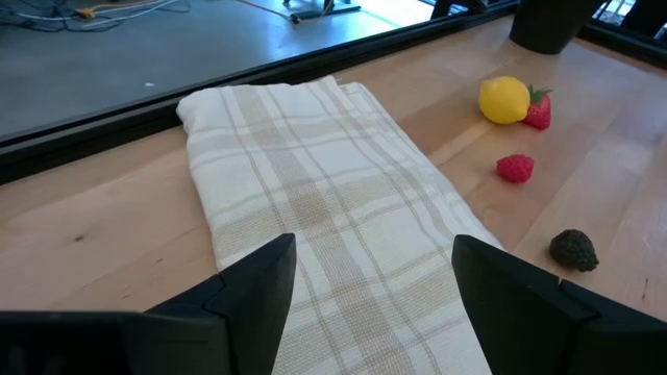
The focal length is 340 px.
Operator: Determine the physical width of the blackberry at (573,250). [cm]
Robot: Approx. 2.7 cm.
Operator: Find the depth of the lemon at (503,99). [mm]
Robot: Approx. 325 mm.
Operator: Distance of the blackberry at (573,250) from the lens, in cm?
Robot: Approx. 22.3 cm.
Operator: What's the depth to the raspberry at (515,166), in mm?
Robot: Approx. 278 mm.
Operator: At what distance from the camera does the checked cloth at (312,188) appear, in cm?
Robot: Approx. 22.5 cm.
